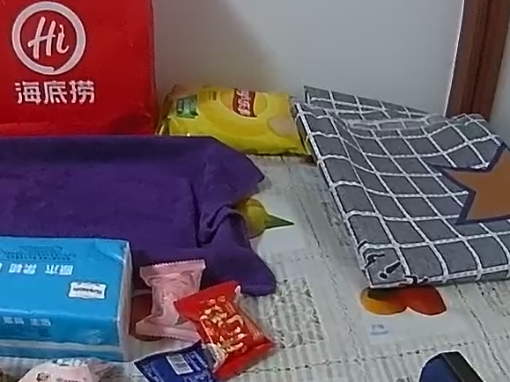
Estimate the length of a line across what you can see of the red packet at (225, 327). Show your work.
Real span ≈ 6.9 cm
Edge pixels: (204, 290), (248, 366)
Span in pixels = √((248 - 204)² + (366 - 290)²) = 88 px
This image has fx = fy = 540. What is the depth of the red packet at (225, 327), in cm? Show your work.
Depth = focal length · real span / span in pixels = 540 · 6.9 / 88 = 42.3 cm
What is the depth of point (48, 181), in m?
0.60
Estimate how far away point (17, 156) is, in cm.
62.1
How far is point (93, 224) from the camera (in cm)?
53.4
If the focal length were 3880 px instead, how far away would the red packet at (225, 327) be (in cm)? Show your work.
Depth = focal length · real span / span in pixels = 3880 · 6.9 / 88 = 304.2 cm
